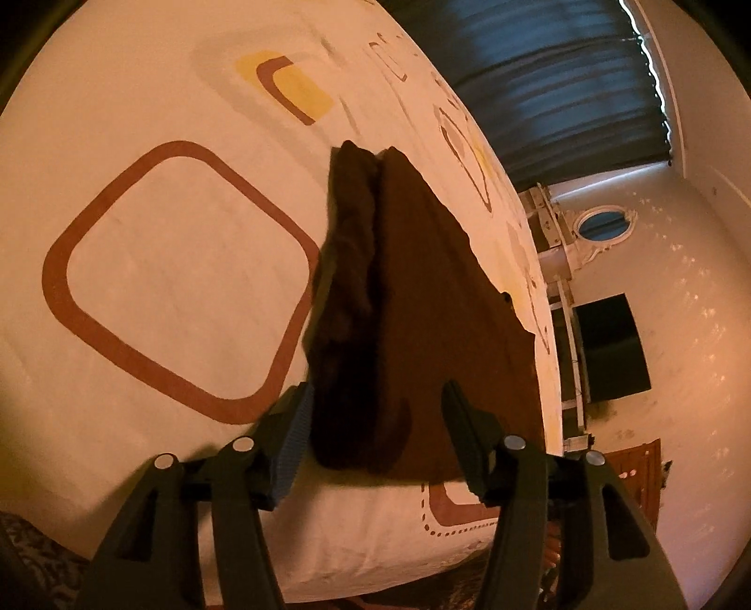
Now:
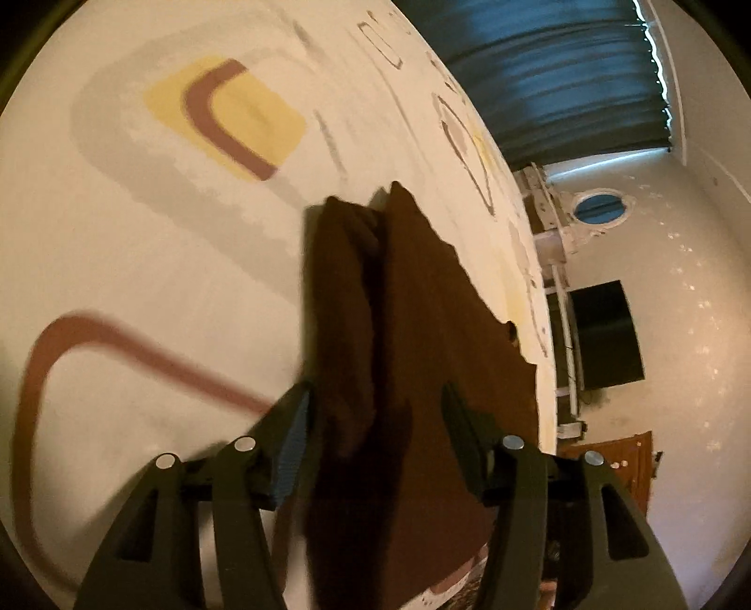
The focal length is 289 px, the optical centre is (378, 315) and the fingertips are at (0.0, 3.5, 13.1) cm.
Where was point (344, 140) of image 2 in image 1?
[360, 118]
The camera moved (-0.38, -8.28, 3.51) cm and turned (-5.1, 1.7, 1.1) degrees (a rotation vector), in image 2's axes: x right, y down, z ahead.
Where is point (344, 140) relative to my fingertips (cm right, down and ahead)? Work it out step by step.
Match in image 1: (360, 118)
Lens distortion: too large to triangulate
Estimated depth ≈ 17.0 cm
Right of the camera ≈ -2.3 cm
Down from the camera ≈ -12.0 cm
From the fingertips = (right, down, depth) - fingertips = (-2.3, -12.0, 17.0) - (0.0, 3.5, 13.1) = (-2.3, -15.5, 3.9) cm
Between the fingers? no
